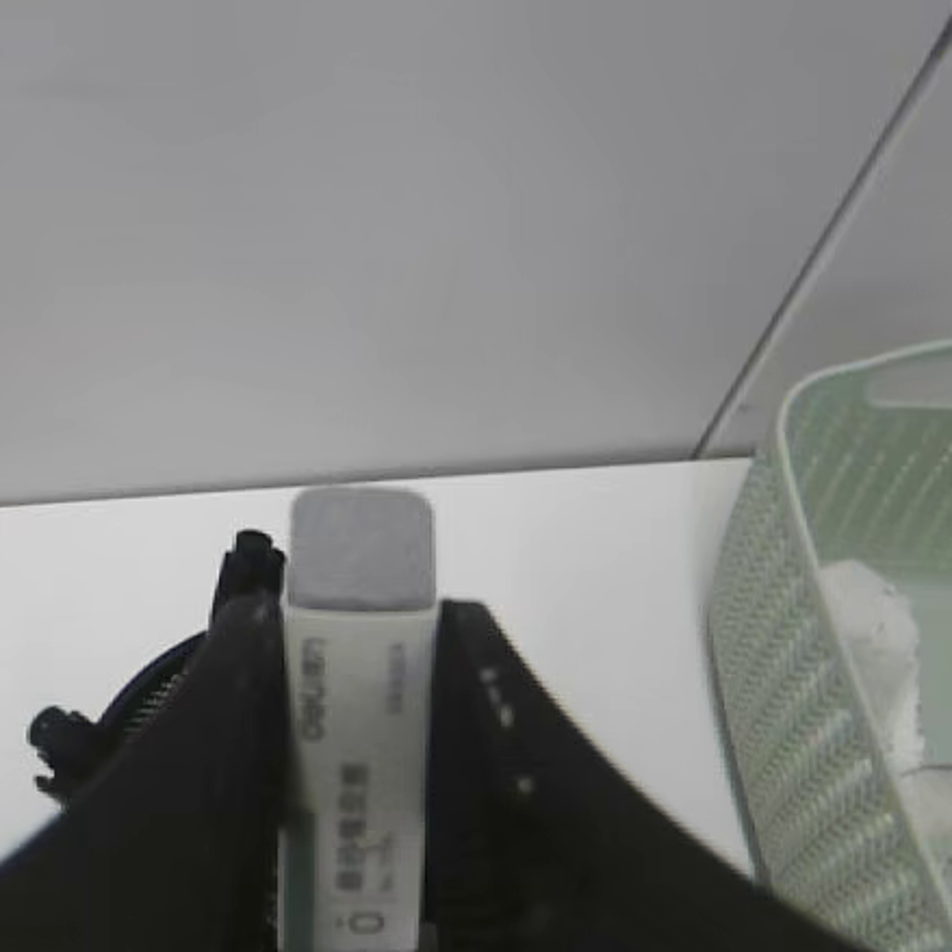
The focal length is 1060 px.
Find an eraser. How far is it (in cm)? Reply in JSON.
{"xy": [358, 725], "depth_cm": 9.8}
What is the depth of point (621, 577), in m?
0.344
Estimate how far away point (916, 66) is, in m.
0.264
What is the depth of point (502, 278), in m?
0.300
